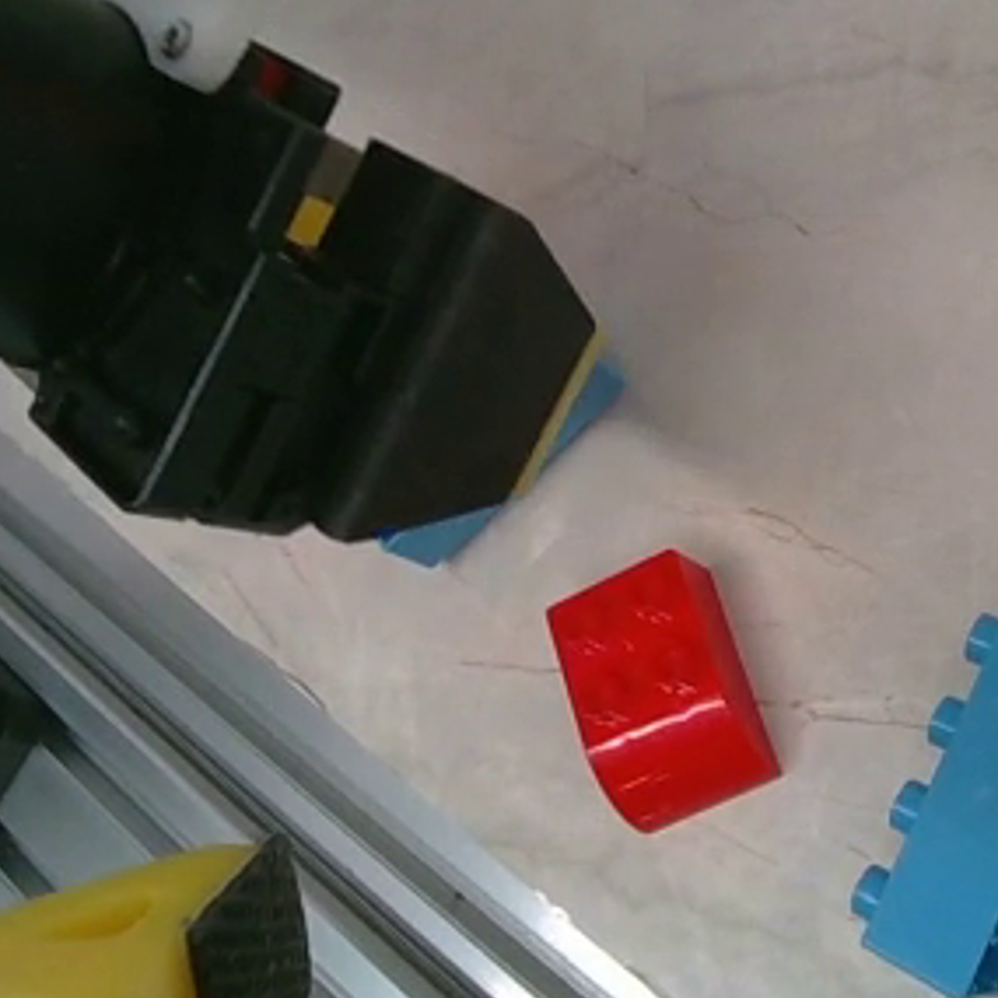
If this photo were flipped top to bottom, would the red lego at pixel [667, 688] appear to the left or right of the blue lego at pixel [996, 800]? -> left
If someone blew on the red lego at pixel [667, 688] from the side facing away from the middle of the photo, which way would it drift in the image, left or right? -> left
